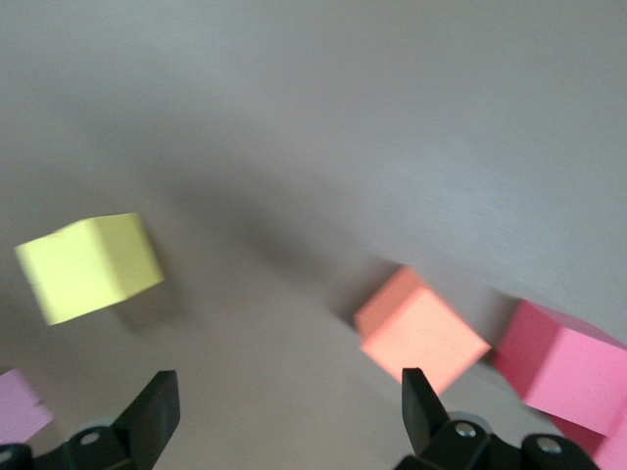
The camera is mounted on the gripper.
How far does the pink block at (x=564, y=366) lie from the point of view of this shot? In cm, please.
24.0cm
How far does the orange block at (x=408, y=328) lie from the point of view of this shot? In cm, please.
24.3cm
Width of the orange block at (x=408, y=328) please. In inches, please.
2.3in
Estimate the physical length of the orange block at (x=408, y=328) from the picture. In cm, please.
8.4cm
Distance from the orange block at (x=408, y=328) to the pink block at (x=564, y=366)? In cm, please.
10.3cm
